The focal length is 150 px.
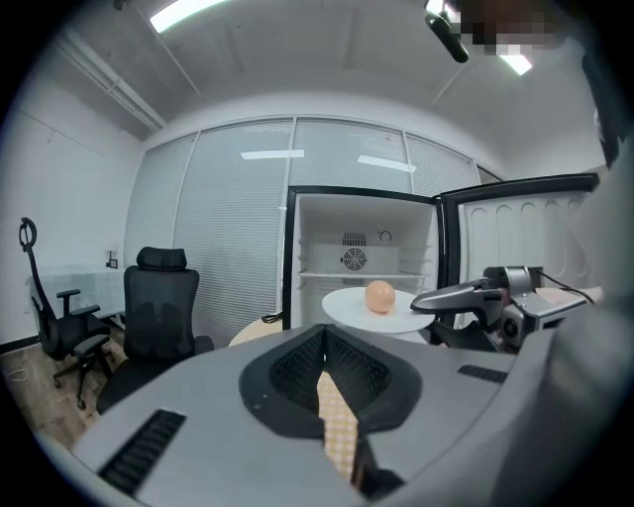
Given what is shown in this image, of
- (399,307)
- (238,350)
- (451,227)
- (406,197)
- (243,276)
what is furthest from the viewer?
(243,276)

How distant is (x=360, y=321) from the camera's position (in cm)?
15.9

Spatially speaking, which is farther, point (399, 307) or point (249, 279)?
point (249, 279)

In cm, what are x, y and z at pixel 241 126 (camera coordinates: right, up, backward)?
(-80.1, 129.1, -114.7)

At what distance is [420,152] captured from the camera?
1.198 m

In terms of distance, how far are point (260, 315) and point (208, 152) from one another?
1638mm

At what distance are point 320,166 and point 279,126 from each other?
0.633 meters

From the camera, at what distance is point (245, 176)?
1122 mm

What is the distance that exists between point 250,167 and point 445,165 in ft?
6.494

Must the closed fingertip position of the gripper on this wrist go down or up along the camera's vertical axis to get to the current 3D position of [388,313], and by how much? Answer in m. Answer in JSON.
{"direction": "down", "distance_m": 0.025}

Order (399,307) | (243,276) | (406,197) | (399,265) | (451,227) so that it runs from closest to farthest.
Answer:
(399,307), (451,227), (406,197), (399,265), (243,276)

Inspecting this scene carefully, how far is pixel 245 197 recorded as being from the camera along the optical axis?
1.114 meters

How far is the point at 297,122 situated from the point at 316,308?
1.606 meters

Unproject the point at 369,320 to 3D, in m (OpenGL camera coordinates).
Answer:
(0.057, -0.079, -0.162)

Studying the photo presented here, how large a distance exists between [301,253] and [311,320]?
281 mm

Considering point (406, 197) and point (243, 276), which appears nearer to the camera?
point (406, 197)

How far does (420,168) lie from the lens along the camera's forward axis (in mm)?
1186

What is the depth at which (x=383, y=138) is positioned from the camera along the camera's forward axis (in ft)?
3.887

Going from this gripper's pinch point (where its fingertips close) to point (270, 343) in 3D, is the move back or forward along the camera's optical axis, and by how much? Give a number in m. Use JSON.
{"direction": "back", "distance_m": 0.030}

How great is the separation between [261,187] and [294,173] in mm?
298

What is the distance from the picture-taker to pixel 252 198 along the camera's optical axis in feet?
3.658

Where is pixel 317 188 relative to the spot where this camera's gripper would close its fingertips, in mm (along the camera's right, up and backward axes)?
(-14, 209, -236)

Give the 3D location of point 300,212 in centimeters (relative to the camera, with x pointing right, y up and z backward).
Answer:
(-4.8, 10.1, -36.3)

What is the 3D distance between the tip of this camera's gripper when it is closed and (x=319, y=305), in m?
0.446

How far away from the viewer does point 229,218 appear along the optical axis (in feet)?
3.622

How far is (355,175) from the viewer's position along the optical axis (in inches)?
45.18

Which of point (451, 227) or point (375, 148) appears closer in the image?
point (451, 227)
